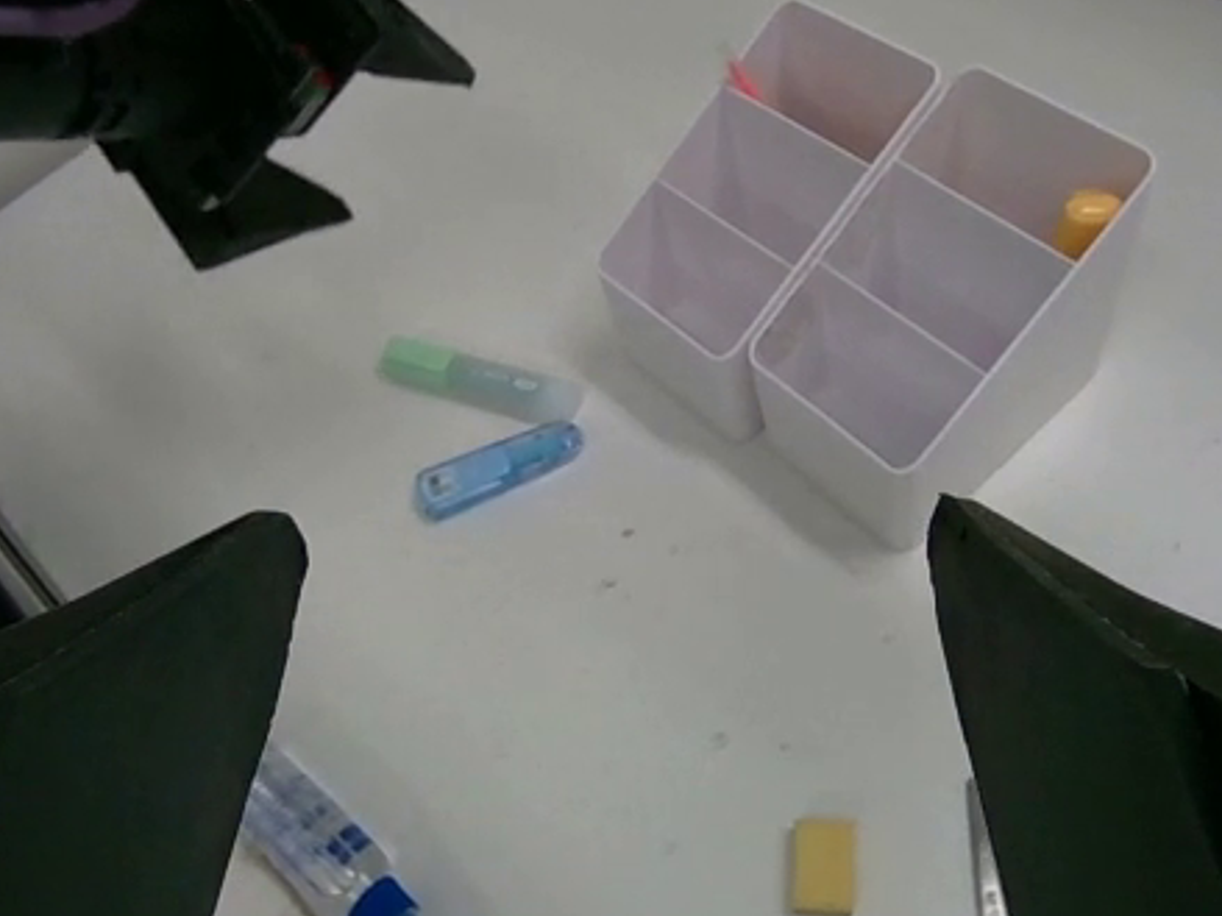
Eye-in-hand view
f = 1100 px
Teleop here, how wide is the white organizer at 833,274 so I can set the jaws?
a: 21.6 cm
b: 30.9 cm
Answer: a: 21.6 cm
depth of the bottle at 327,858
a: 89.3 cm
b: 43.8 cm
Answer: b: 43.8 cm
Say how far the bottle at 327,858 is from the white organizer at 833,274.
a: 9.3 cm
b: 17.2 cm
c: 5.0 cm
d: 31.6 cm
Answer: d: 31.6 cm
